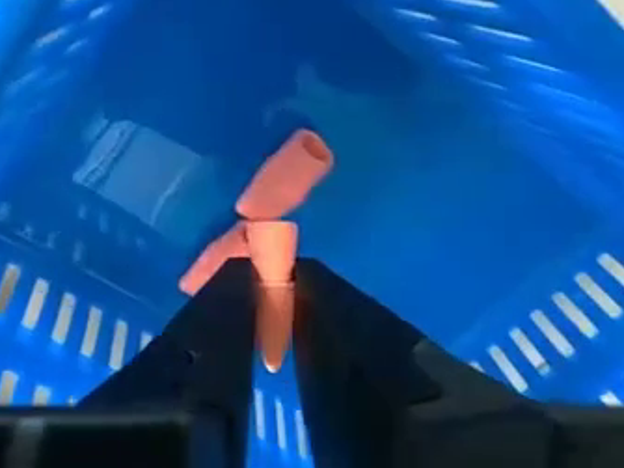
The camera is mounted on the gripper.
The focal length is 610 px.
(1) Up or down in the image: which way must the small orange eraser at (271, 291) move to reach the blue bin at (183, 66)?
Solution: up
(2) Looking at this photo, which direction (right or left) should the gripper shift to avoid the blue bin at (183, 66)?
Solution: right
